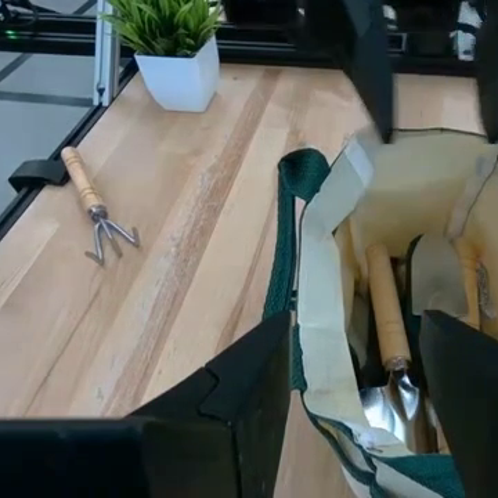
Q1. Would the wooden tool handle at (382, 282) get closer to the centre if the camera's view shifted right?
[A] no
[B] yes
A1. [B] yes

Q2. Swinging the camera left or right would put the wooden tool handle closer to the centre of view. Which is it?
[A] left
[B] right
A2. [B] right

